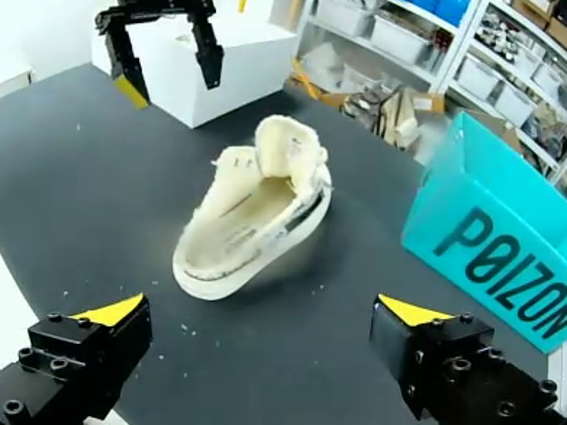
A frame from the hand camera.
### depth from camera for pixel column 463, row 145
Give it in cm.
The camera sees pixel column 463, row 145 at a depth of 39.0 cm.

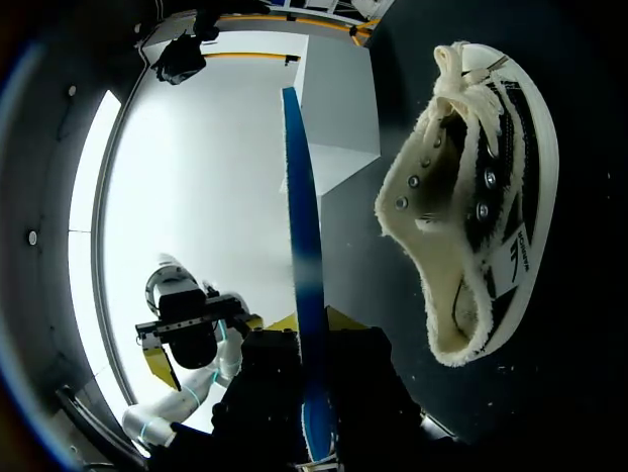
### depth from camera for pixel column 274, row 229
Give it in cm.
The camera sees pixel column 274, row 229 at a depth of 154.1 cm.

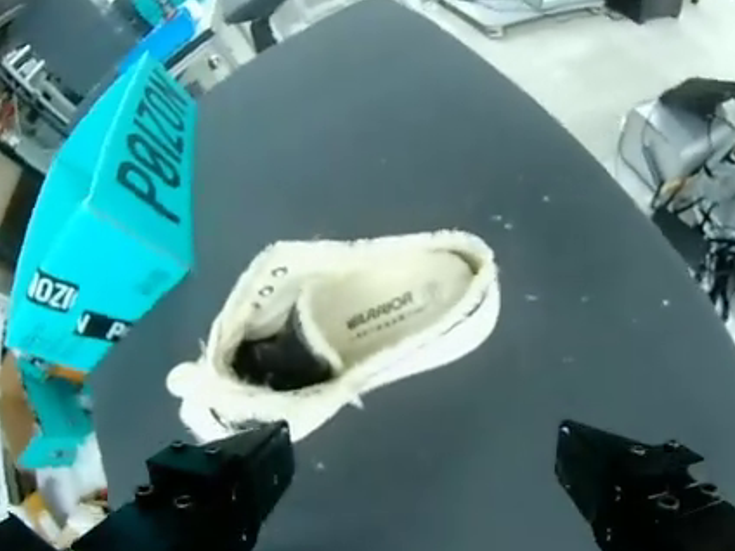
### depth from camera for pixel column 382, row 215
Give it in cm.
The camera sees pixel column 382, row 215 at a depth of 31.3 cm.

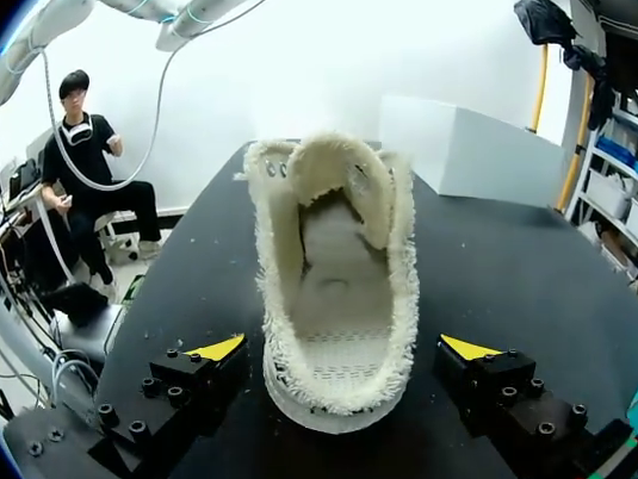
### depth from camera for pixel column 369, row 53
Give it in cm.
The camera sees pixel column 369, row 53 at a depth of 118.3 cm.

